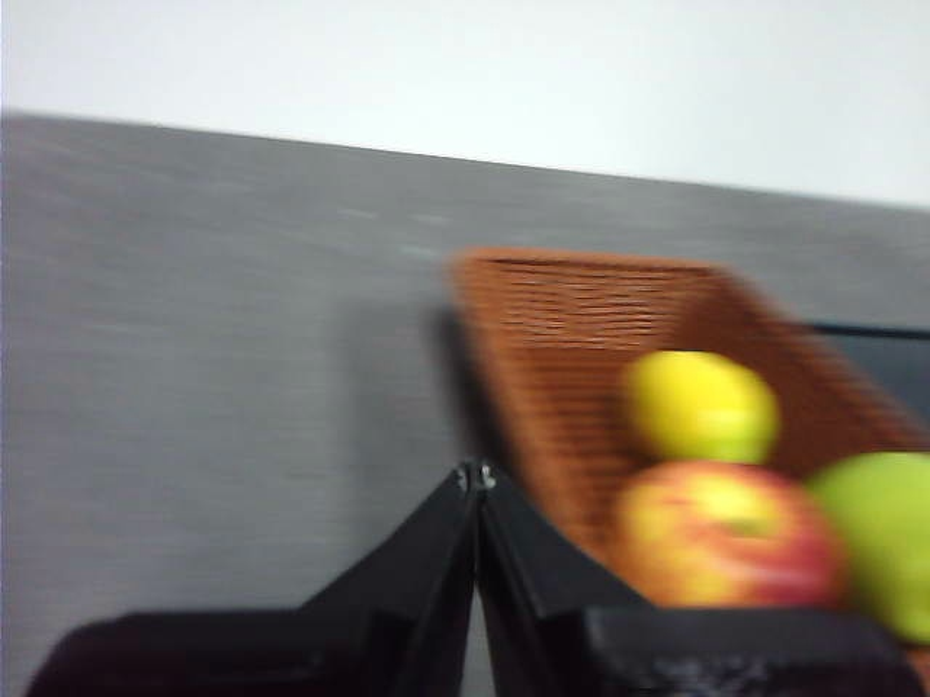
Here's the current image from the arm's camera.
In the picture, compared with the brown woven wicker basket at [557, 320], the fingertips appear lower.
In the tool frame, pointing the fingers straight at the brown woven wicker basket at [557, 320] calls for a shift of 5.1 centimeters right and 5.9 centimeters down.
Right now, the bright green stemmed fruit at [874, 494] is 19.0 centimeters from the gripper tips.
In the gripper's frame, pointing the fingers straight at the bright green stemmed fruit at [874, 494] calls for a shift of 14.5 centimeters right and 6.4 centimeters down.
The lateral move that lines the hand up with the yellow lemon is 9.9 centimeters right.
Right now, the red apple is 11.8 centimeters from the gripper tips.
